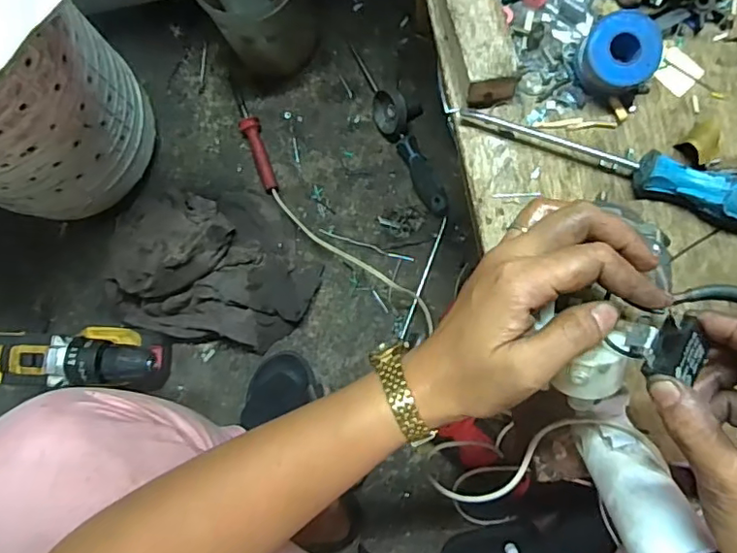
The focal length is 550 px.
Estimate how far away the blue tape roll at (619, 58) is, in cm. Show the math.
Opposite edges: (577, 54), (662, 54)
Actual size across the view ≈ 6.5 cm
Apparent size = 662 − 577 = 85 px
Depth = focal length × actual size / apparent size = 550 × 6.5 / 85 = 42.1 cm
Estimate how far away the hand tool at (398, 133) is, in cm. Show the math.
Opposite edges: (349, 44), (448, 205)
Actual size across the view ≈ 26.0 cm
Apparent size = √((448 − 349)² + (205 − 44)²) = 189 px
Depth = focal length × actual size / apparent size = 550 × 26.0 / 189 = 75.7 cm
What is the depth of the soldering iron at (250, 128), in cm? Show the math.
Opposite edges: (234, 80), (268, 193)
Actual size across the view ≈ 17.0 cm
Apparent size = √((268 − 234)² + (193 − 80)²) = 118 px
Depth = focal length × actual size / apparent size = 550 × 17.0 / 118 = 79.2 cm
